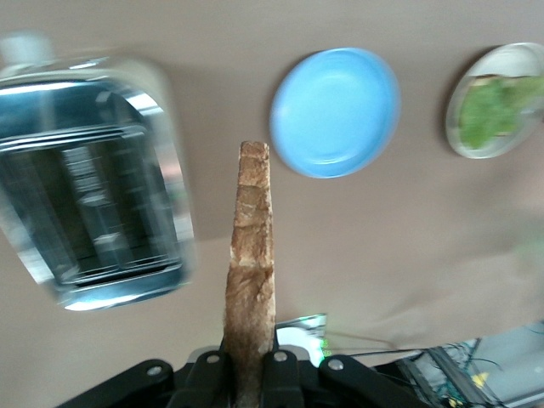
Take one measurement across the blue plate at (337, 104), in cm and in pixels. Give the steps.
Real span ≈ 19.5 cm
Opposite edges: (335, 49), (335, 176)
Span in the image = 176 − 49 = 127 px
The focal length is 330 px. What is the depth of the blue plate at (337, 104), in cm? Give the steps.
Depth = focal length × real span ÷ span in the image = 330 × 19.5 ÷ 127 = 50.7 cm
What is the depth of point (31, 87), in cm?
25.1
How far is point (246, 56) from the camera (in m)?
0.448
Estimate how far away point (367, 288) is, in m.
0.748
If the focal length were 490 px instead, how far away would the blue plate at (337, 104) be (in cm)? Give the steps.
Depth = focal length × real span ÷ span in the image = 490 × 19.5 ÷ 127 = 75.2 cm
